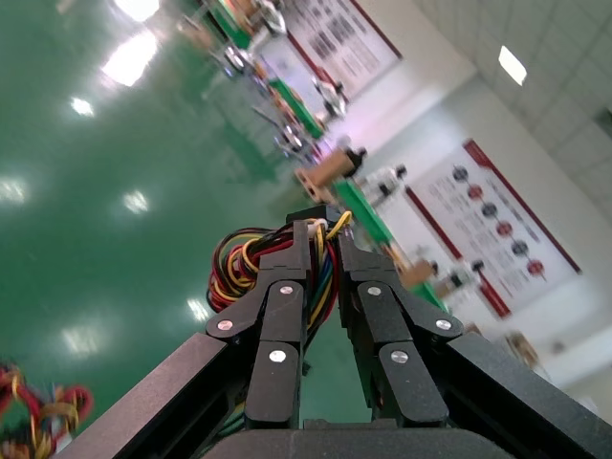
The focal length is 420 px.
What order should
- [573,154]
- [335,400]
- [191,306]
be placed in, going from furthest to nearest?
[573,154] → [335,400] → [191,306]

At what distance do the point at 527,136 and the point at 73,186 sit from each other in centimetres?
851.1

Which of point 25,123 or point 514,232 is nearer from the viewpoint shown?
point 25,123

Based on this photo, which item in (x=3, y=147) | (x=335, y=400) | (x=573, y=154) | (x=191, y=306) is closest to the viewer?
(x=3, y=147)

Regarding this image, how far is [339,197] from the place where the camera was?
7.081m

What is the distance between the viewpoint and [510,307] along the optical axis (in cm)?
827.8

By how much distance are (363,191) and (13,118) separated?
6314 mm

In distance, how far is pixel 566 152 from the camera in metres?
7.796

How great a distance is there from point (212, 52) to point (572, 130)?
632.4 centimetres

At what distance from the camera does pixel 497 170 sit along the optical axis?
849.4 cm

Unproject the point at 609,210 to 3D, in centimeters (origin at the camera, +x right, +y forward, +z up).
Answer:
(560.9, 778.8, 34.4)

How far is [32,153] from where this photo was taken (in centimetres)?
219.5

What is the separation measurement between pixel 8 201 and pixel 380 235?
5576mm

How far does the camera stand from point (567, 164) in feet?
26.349

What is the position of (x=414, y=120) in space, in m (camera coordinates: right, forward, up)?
(2.314, 8.987, 2.340)

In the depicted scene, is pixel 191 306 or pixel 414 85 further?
pixel 414 85

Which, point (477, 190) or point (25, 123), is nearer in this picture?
point (25, 123)

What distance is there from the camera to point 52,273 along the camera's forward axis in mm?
1864

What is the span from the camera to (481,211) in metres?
8.529

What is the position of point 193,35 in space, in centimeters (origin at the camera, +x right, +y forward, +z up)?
(-182.3, 671.2, 313.7)

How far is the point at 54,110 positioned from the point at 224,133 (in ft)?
8.478

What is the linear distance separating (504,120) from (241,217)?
6818mm

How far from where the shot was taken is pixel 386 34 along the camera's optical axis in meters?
9.218
